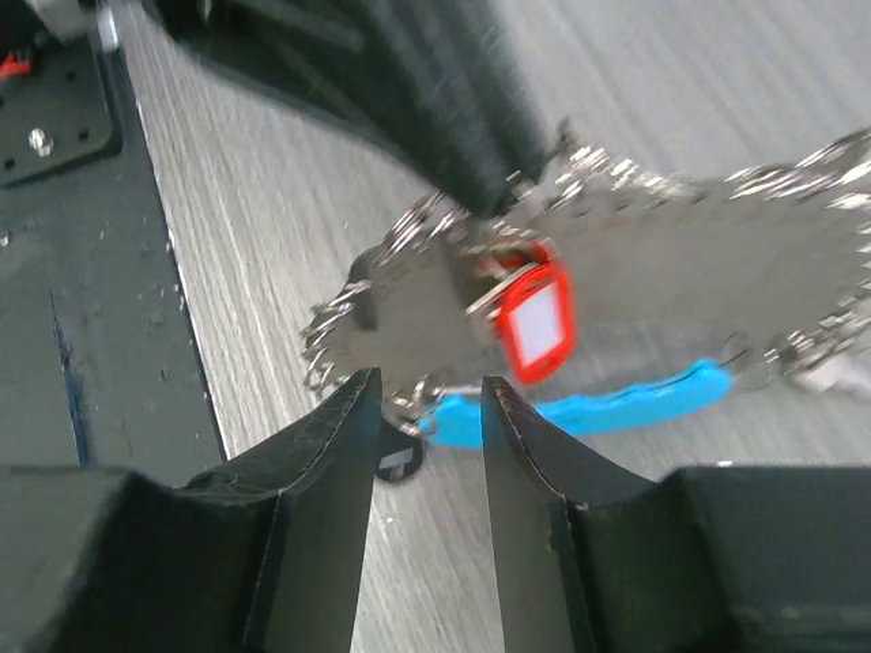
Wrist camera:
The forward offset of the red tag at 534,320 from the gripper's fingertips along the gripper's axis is 0.012 meters.
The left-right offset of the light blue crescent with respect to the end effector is 0.079 meters right.
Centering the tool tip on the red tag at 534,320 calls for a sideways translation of 0.029 meters right.
